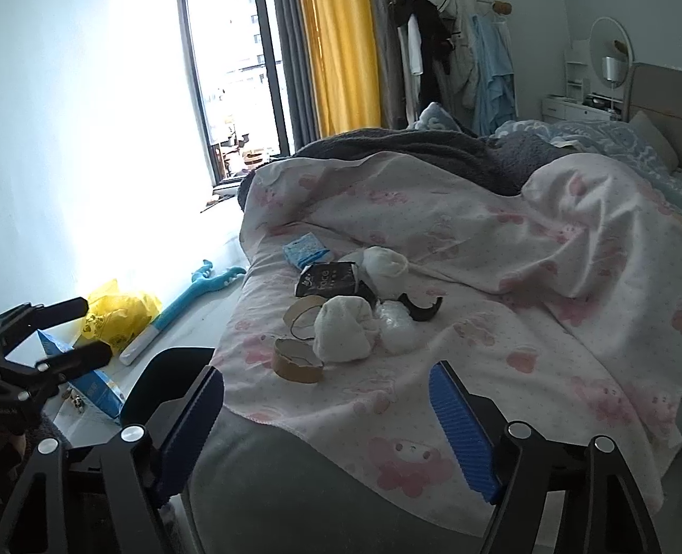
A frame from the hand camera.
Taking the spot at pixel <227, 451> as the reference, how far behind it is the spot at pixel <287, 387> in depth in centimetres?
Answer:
Close to 4.2 centimeters.
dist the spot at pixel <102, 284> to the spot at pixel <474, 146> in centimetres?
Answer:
I'd say 142.3 centimeters.
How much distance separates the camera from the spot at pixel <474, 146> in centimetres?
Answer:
55.1 centimeters.
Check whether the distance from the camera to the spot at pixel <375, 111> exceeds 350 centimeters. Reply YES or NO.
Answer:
NO.
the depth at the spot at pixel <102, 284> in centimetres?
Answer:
The depth is 111.3 centimeters.
